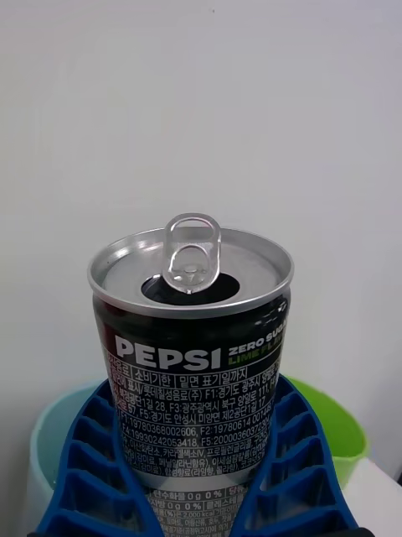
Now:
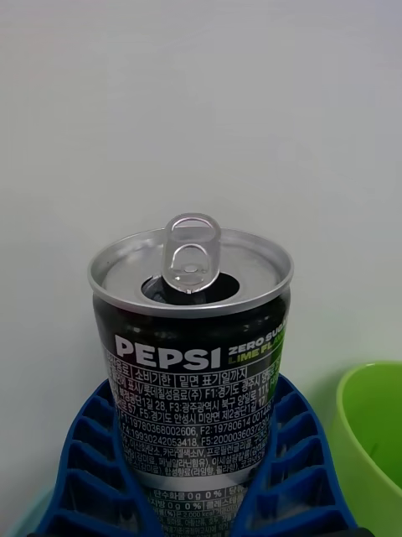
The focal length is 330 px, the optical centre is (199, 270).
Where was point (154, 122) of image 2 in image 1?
[169, 202]
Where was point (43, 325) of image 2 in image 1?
[86, 294]
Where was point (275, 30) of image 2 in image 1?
[230, 174]
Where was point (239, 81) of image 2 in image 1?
[211, 192]
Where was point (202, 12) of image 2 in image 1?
[200, 162]
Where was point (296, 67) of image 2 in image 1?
[237, 191]
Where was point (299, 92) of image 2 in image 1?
[237, 202]
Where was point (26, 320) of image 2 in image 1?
[79, 289]
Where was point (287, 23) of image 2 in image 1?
[235, 172]
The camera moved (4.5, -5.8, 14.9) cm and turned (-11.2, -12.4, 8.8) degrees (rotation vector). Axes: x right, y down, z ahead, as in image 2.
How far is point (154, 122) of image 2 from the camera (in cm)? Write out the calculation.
In image 1: (169, 202)
Lens distortion: small
Without the rotation = (169, 202) rotated by (11.2, 12.4, -8.8) degrees = (225, 131)
Parallax in x = 225 − 154 = 71 px
Pixels from centre = 225 − 199 = 26 px
Depth = (focal length × move right − pixels from centre × move ahead) ÷ parallax = (330 × 4.5 − 26 × 14.9) ÷ 71 = (1485 − 387.4) ÷ 71 = 1097.6 ÷ 71 = 15.5 cm
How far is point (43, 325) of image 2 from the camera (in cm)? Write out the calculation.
In image 1: (86, 294)
Lens distortion: small
Without the rotation = (86, 294) rotated by (11.2, 12.4, -8.8) degrees = (161, 241)
Parallax in x = 161 − 43 = 118 px
Pixels from centre = 161 − 199 = -38 px
Depth = (focal length × move right − pixels from centre × move ahead) ÷ parallax = (330 × 4.5 − (-38) × 14.9) ÷ 118 = (1485 − (-566.2)) ÷ 118 = 2051.2 ÷ 118 = 17.4 cm
